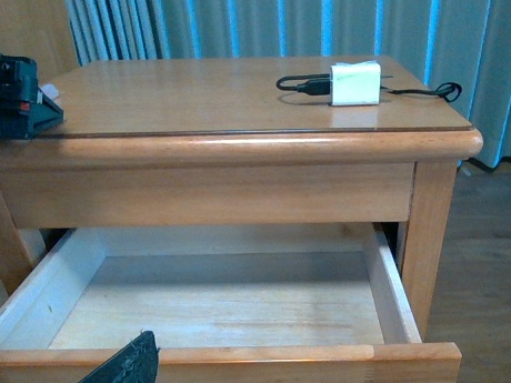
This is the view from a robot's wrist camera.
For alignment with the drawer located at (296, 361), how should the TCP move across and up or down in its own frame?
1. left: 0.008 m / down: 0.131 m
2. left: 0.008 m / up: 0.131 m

1

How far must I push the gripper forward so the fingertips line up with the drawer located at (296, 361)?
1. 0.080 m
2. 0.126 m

2

